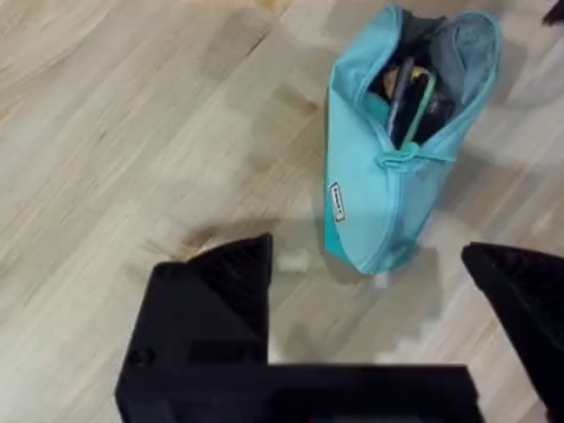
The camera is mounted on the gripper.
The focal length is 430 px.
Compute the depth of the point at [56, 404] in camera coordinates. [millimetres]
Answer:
From the lens, the point at [56, 404] is about 387 millimetres away.
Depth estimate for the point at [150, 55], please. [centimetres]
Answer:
The point at [150, 55] has a depth from the camera of 42.8 centimetres.
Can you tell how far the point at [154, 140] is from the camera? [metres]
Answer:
From where the picture was taken, the point at [154, 140] is about 0.417 metres away.
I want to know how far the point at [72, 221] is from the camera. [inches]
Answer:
Along the camera's viewing axis, the point at [72, 221] is 16.1 inches out.
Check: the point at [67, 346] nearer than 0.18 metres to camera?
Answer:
No.
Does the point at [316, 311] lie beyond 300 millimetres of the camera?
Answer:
Yes.
